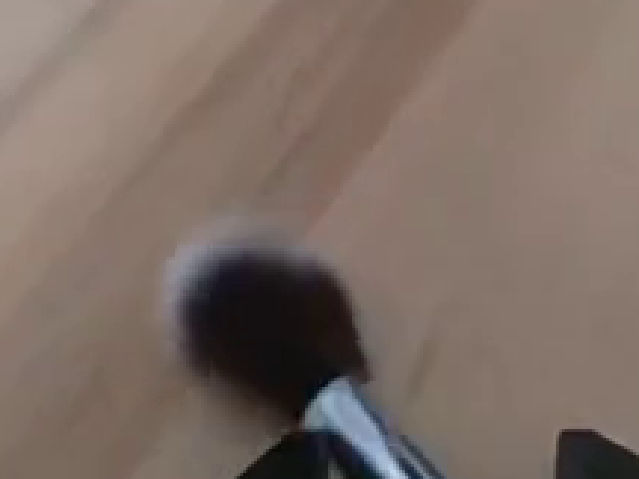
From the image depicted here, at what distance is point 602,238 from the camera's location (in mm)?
129

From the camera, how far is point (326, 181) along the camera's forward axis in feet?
0.444

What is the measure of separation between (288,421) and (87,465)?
1.00 inches

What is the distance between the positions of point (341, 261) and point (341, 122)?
0.074 ft

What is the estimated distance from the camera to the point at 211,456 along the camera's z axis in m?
0.117

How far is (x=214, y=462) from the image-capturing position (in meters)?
0.117

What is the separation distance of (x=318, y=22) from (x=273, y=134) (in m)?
0.021

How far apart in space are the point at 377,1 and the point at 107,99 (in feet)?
0.142

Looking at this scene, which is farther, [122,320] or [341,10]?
[341,10]

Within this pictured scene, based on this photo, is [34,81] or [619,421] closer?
[619,421]

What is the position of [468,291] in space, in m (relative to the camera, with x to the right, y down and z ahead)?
(0.020, 0.007, 0.126)

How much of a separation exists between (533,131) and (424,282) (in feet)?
0.094

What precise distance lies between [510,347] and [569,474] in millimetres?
27

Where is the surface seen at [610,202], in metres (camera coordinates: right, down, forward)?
(0.040, -0.005, 0.131)

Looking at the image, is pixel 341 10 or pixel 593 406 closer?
pixel 593 406

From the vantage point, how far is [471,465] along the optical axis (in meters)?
0.114

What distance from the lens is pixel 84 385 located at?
0.123m

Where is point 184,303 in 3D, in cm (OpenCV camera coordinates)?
(-1.8, 0.9, 12.7)

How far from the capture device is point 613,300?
0.124 m

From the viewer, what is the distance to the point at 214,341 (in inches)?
4.87

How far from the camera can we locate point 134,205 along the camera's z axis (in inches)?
5.32
